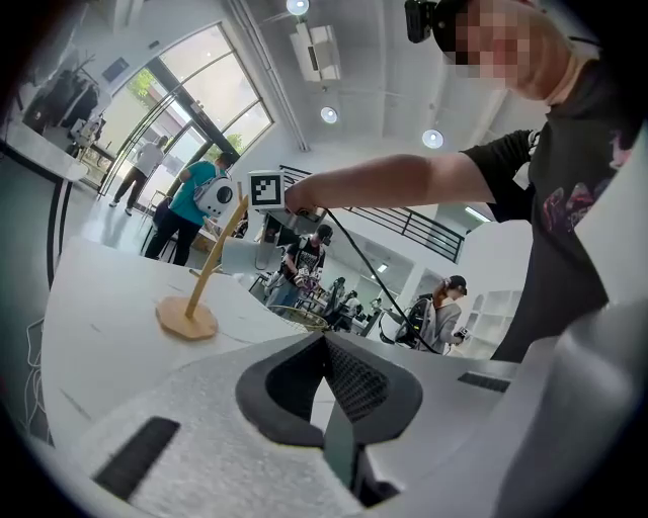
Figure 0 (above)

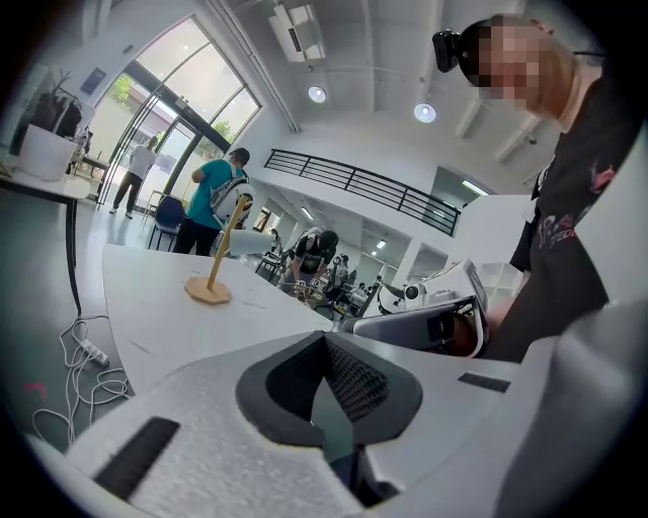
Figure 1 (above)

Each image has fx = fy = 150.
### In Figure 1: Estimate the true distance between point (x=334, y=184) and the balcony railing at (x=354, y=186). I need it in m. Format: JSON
{"result_m": 0.56}

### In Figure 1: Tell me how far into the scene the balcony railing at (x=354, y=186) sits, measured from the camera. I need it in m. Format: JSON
{"result_m": 3.81}

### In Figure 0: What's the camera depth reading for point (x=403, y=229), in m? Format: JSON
{"result_m": 3.54}

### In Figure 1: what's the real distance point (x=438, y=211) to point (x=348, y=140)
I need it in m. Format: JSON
{"result_m": 3.30}

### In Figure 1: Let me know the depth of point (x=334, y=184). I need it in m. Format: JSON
{"result_m": 3.96}

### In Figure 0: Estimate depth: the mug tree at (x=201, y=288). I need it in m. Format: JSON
{"result_m": 0.30}

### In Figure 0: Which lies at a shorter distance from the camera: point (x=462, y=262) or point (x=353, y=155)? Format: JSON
{"result": "point (x=462, y=262)"}

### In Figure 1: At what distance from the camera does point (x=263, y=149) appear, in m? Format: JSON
{"result_m": 4.23}

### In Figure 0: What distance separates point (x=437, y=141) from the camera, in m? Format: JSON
{"result_m": 2.60}

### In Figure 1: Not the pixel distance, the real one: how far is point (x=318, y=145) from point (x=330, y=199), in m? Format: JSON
{"result_m": 2.01}

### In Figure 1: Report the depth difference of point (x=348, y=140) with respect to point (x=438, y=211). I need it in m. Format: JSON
{"result_m": 0.58}

